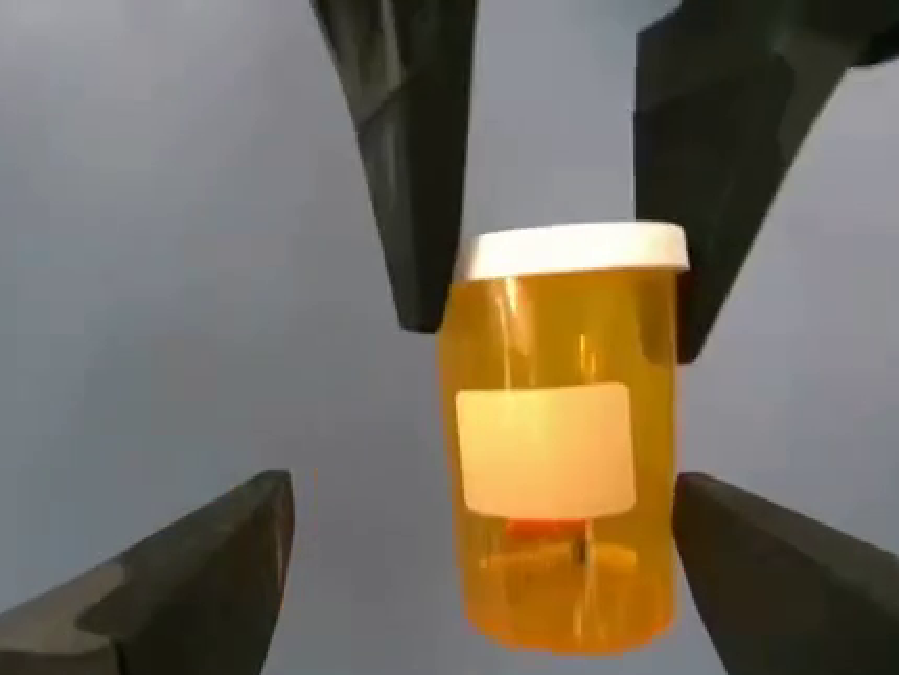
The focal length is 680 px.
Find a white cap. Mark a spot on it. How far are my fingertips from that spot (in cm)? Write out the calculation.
Where the fingertips would meet: at (487, 501), depth ~ 11.0 cm
White cap: at (592, 247), depth ~ 9.9 cm
Ahead = object depth - fingertip depth = 9.9 - 11.0 = -1.1 cm
Right of the fingertips ~ 1.4 cm
Down from the fingertips ~ -3.9 cm
Straight-line distance = sqrt(ahead**2 + right**2 + down**2) = sqrt((-1.1)**2 + 1.4**2 + (-3.9)**2) = 4.3 cm
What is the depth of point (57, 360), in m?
0.231
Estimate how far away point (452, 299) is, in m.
0.107
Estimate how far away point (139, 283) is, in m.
0.251
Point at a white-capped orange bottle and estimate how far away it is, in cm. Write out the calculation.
Pixel: (555, 341)
Opposite edges: (550, 648), (566, 226)
Size in the image = sqrt((566 - 550)**2 + (648 - 226)**2) = 422 px
Actual size ~ 6.4 cm
Depth = focal length * actual size / size in the image = 680 * 6.4 / 422 = 10.3 cm
